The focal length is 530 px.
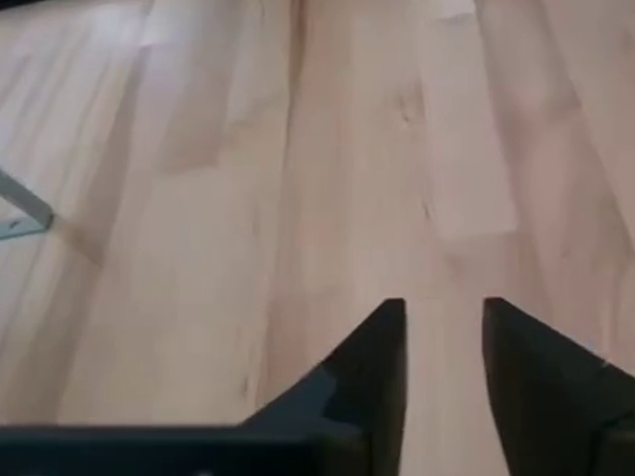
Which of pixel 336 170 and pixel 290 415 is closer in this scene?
pixel 290 415

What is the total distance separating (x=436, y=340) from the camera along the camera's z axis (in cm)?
24.3

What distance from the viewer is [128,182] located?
37.6cm

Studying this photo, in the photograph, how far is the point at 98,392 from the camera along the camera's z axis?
29.0cm

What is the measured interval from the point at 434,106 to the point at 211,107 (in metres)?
0.165

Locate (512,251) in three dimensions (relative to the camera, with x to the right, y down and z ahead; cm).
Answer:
(9.9, 0.7, 25.5)

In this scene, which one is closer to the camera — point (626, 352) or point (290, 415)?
point (290, 415)

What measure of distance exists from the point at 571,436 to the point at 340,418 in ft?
0.093

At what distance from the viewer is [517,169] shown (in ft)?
0.924

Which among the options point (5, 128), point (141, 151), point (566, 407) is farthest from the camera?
point (5, 128)

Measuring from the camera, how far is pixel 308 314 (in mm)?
274

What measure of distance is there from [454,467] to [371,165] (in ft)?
0.578

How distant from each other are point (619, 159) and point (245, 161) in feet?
0.746

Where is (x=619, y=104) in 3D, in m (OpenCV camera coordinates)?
(0.177, -0.079, 0.284)

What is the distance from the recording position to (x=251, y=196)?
1.092 feet

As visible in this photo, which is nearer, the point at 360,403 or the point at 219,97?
the point at 360,403

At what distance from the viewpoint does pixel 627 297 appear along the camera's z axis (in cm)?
22.3

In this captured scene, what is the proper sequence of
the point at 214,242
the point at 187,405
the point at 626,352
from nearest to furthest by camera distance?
the point at 626,352 < the point at 187,405 < the point at 214,242

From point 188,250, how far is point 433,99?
178 mm

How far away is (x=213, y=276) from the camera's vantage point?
308 millimetres

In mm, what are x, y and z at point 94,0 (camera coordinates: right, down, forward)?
(-213, -231, 545)

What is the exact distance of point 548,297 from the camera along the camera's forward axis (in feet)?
0.774

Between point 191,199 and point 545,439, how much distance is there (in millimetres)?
305
